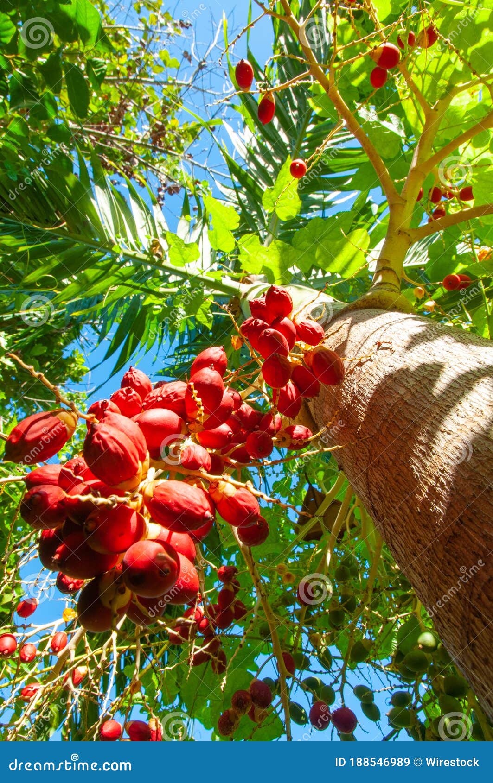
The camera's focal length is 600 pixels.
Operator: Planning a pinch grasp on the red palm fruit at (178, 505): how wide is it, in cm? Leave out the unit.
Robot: 2.5
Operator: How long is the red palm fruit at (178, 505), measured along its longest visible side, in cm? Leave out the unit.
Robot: 3.8
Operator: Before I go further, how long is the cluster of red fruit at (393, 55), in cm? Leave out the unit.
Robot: 7.3
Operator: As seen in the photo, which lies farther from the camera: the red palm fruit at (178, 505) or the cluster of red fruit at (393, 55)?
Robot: cluster of red fruit
